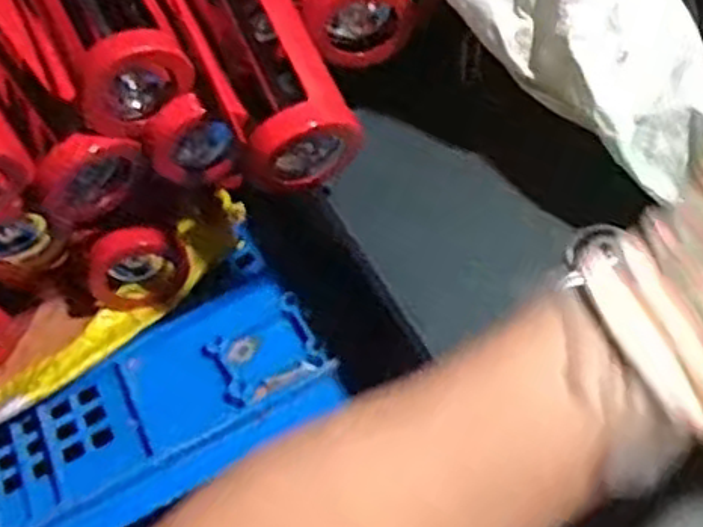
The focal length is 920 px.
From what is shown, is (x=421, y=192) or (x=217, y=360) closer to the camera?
(x=421, y=192)

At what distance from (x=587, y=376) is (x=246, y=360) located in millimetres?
261

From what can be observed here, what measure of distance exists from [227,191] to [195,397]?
122mm

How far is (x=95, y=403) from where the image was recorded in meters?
0.518

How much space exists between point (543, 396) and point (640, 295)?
0.141 feet

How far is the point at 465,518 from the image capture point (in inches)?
11.49

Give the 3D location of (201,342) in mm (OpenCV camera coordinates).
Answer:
(-81, 41, 521)

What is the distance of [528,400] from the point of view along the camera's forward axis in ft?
0.939

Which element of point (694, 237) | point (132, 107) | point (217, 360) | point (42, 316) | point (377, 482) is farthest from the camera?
point (42, 316)

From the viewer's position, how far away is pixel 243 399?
484mm

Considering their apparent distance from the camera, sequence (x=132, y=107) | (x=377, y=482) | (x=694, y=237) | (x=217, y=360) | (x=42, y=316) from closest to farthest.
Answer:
(x=694, y=237), (x=377, y=482), (x=132, y=107), (x=217, y=360), (x=42, y=316)

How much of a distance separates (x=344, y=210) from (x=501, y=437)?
0.195 metres

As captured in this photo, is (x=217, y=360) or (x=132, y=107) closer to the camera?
(x=132, y=107)

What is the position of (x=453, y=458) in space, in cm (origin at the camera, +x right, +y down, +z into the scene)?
(3.2, 5.9, 29.2)

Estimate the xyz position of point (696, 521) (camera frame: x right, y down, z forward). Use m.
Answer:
(0.128, 0.095, 0.343)

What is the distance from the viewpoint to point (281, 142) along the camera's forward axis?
391 mm

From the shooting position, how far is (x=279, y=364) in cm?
49.6

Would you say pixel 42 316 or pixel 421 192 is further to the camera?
pixel 42 316

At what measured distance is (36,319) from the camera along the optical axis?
0.558 metres

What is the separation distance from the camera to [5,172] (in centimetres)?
43.3

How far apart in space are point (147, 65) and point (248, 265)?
0.155 m

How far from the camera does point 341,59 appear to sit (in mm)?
433

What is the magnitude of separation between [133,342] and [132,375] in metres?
0.020
